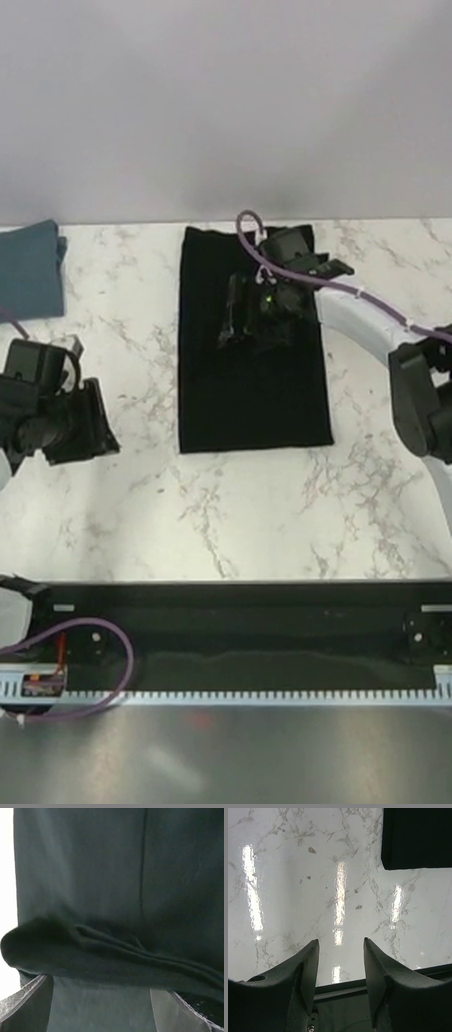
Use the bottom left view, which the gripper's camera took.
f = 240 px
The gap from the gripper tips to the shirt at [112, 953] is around 0.02 m.
